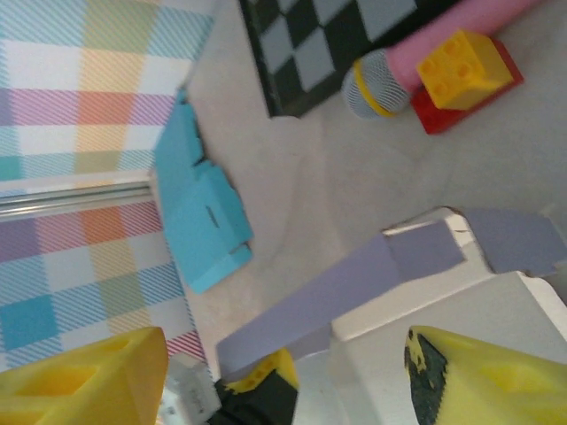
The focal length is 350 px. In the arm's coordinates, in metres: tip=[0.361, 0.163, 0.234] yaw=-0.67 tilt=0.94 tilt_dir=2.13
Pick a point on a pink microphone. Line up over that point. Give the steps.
Pink microphone: at (381, 83)
Going straight down, the gripper lands at: (525, 237)
Offset right in the image ≈ -0.098 m
Offset up in the image ≈ 0.097 m
Image right, in the arm's axes = (cos(yaw), sin(yaw)) = (cos(-0.67), sin(-0.67)) = (0.784, -0.621)
Image up, in the arm's axes = (-sin(yaw), cos(yaw)) = (0.621, 0.784)
Move = offset right * image right + offset up * image up = -0.098 * (0.784, -0.621) + 0.097 * (0.621, 0.784) = (-0.017, 0.137) m
Target = tip + move = (0.361, 0.163) + (-0.017, 0.137) = (0.344, 0.300) m
Length of the move = sqrt((-0.017)^2 + 0.137^2) = 0.138 m
Lined up before moving (within 0.02 m)? 0.138 >= 0.02, so no
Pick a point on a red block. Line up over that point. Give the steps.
Red block: at (436, 119)
Going straight down, the gripper lands at: (525, 237)
Offset right in the image ≈ -0.071 m
Offset up in the image ≈ 0.070 m
Image right, in the arm's axes = (cos(yaw), sin(yaw)) = (cos(-0.67), sin(-0.67)) = (0.784, -0.621)
Image up, in the arm's axes = (-sin(yaw), cos(yaw)) = (0.621, 0.784)
Move = offset right * image right + offset up * image up = -0.071 * (0.784, -0.621) + 0.070 * (0.621, 0.784) = (-0.012, 0.099) m
Target = tip + move = (0.361, 0.163) + (-0.012, 0.099) = (0.349, 0.262) m
Length of the move = sqrt((-0.012)^2 + 0.099^2) = 0.100 m
Lined up before moving (within 0.02 m)? 0.100 >= 0.02, so no
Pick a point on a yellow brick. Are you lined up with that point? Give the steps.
Yellow brick: at (465, 70)
Going straight down, the gripper lands at: (525, 237)
Offset right in the image ≈ -0.033 m
Offset up in the image ≈ 0.093 m
Image right, in the arm's axes = (cos(yaw), sin(yaw)) = (cos(-0.67), sin(-0.67)) = (0.784, -0.621)
Image up, in the arm's axes = (-sin(yaw), cos(yaw)) = (0.621, 0.784)
Move = offset right * image right + offset up * image up = -0.033 * (0.784, -0.621) + 0.093 * (0.621, 0.784) = (0.032, 0.093) m
Target = tip + move = (0.361, 0.163) + (0.032, 0.093) = (0.393, 0.256) m
Length of the move = sqrt(0.032^2 + 0.093^2) = 0.098 m
Lined up (within 0.02 m)? 0.098 >= 0.02, so no
